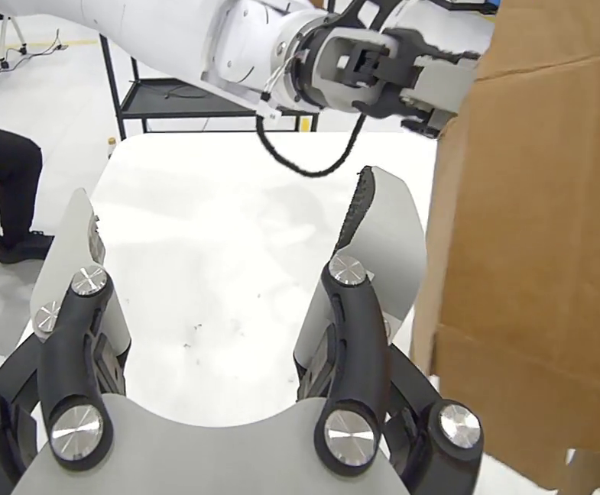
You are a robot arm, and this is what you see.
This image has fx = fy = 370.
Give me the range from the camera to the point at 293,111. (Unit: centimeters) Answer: The point at 293,111 sits about 30 cm away.
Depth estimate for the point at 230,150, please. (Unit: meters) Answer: 0.53 m, roughly.
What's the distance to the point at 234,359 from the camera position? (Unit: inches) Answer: It's 13 in away.
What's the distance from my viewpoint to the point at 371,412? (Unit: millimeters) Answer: Roughly 70 mm.
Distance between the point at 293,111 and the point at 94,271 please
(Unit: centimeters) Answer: Just about 25 cm.
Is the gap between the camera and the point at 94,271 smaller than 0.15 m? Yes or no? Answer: yes
